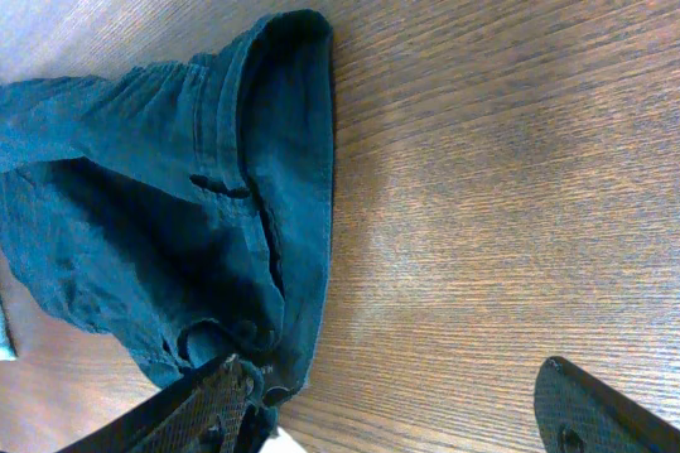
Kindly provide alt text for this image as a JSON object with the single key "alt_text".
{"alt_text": "Crumpled dark blue garment lying on a brown wood-grain surface, viewed from above a gripper with two dark fingers"}
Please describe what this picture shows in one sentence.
The picture shows a crumpled dark teal-blue piece of clothing on the left of a brown wood-grain surface, with two dark gripper fingers visible along the bottom edge.
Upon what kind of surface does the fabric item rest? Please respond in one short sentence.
The fabric item rests on a brown surface with a wood-grain pattern.
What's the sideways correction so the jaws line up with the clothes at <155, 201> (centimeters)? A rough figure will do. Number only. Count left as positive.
16
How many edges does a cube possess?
Twelve edges
